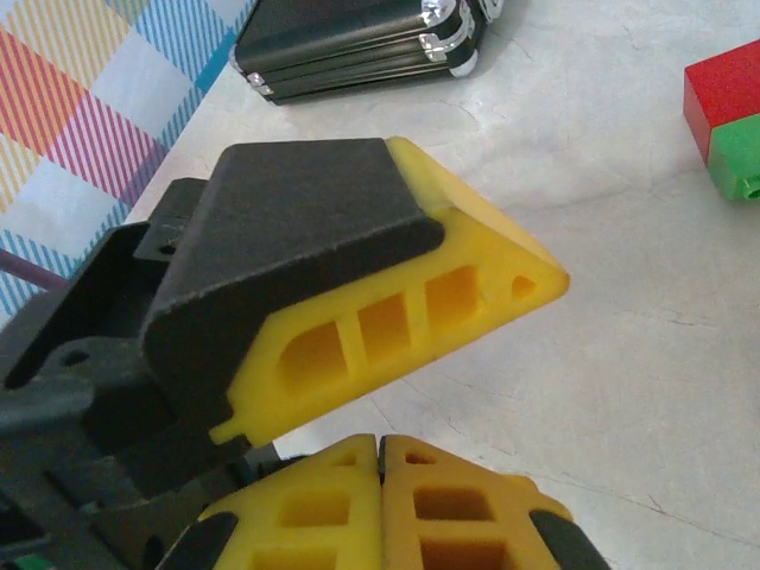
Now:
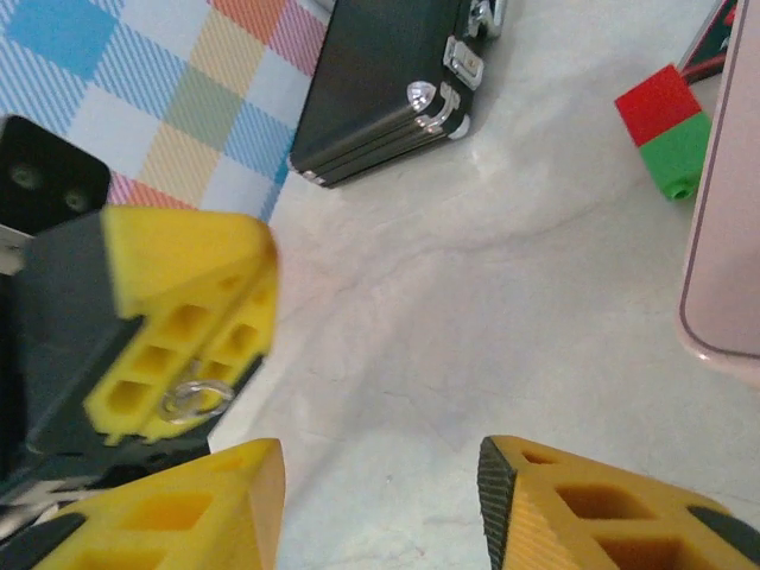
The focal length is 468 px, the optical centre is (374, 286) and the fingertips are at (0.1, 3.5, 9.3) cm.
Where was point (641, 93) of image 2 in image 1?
[725, 63]
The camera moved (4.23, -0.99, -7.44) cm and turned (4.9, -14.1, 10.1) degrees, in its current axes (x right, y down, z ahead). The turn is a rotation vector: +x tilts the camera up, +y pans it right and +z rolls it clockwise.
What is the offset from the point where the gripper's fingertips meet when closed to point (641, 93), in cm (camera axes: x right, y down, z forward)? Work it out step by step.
Match in image 1: (725, 63)
Lens distortion: small
Without the rotation = (725, 63) rotated by (-4.9, 14.1, -10.1) degrees = (868, -16)
Shift in x = 868 − 641 = 227 px
Pixels from centre = 868 − 374 = 494 px
Depth = (focal length × move right − pixels from centre × move ahead) / shift = (468 × 4.23 − 494 × (-7.44)) / 227 = (1979.64 − (-3675.36)) / 227 = 5655 / 227 = 24.9 cm
Right of the camera ≈ 14.4 cm
Down from the camera ≈ -10.4 cm
From the fingertips = (right, down, depth) − fingertips = (14.4, -10.4, 24.9) − (0.1, 3.5, 9.3) = (14.3, -13.9, 15.6) cm
Between the fingers? no
